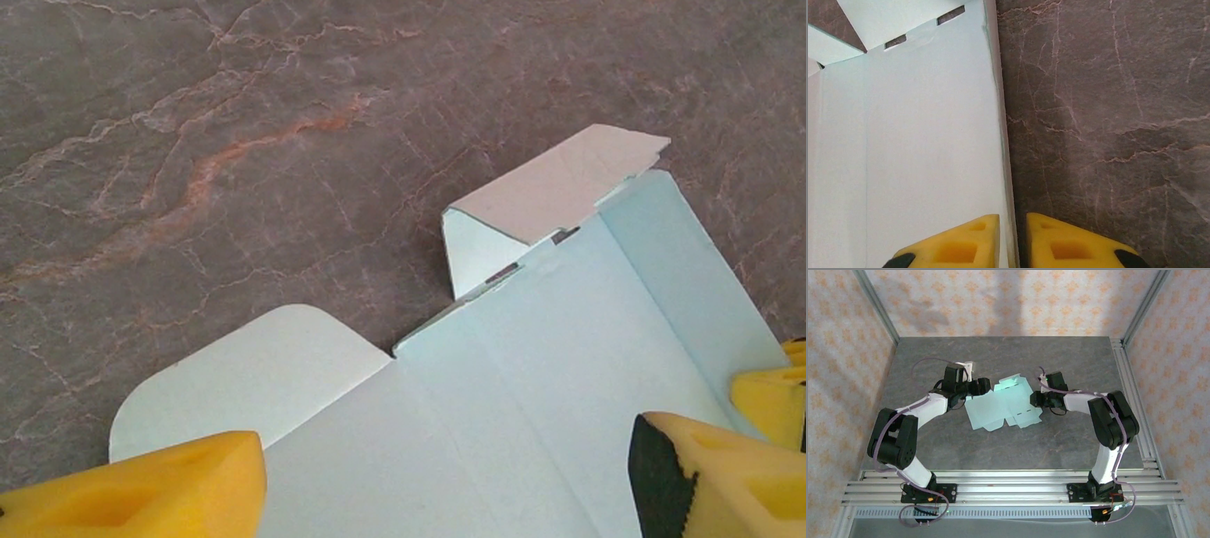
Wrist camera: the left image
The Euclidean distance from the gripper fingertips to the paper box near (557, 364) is 15.5 centimetres.
